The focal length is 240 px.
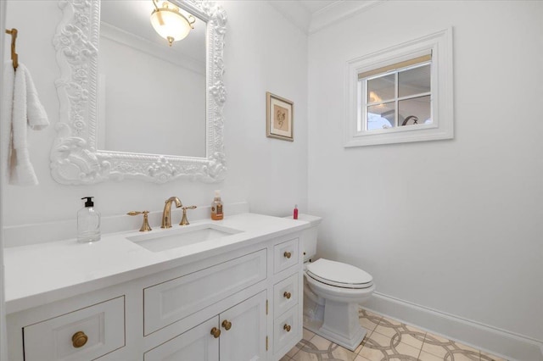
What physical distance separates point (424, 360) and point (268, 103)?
6.67ft

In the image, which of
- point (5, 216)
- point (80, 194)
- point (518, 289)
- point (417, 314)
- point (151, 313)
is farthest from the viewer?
point (417, 314)

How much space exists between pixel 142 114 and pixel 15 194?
0.61 meters

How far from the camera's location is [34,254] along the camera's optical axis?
2.74ft

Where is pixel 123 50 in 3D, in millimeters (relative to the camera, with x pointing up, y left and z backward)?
(649, 738, -1220)

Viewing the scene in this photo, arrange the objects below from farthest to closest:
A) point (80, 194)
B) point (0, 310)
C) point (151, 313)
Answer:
point (80, 194), point (151, 313), point (0, 310)

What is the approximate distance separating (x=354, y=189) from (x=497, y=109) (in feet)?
3.51

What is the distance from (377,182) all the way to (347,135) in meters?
0.49

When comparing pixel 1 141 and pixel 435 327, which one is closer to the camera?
pixel 1 141

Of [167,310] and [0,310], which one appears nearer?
[0,310]

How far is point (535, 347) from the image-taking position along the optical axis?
1446 mm

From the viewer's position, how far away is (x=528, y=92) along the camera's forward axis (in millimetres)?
1466

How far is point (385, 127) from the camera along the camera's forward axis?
2.04 m

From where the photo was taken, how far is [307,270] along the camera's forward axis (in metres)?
1.81

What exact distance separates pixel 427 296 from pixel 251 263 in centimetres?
151

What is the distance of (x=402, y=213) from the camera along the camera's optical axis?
191cm

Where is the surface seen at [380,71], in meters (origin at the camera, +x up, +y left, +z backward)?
(0.91, -0.91, -2.04)

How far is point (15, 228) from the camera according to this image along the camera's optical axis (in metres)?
0.92

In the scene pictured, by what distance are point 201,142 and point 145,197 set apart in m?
0.47

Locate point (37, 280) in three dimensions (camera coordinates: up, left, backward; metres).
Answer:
(-0.26, 0.60, -0.63)

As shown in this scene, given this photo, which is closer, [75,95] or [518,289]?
[75,95]

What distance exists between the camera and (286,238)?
1.30m

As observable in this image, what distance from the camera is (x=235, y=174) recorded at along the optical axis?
1.74 m
